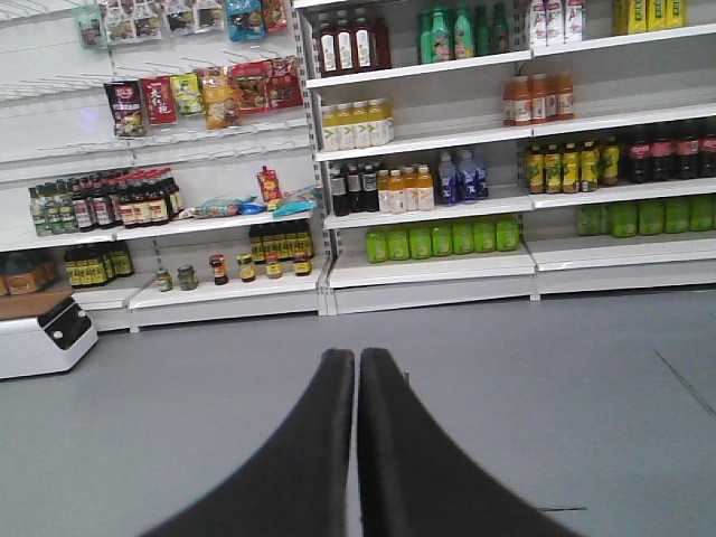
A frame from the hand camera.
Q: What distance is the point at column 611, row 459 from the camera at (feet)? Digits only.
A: 4.6
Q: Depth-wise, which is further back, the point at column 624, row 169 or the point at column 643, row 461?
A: point at column 624, row 169
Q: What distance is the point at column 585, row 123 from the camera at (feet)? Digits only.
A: 7.1
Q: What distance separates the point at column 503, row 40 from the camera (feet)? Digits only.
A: 7.6
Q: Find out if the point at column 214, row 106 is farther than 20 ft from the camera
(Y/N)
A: N
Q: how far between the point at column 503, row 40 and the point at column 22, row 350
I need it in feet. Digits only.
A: 7.6
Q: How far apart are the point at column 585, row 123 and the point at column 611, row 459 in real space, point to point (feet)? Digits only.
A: 4.3
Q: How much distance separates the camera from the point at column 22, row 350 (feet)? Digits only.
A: 7.3
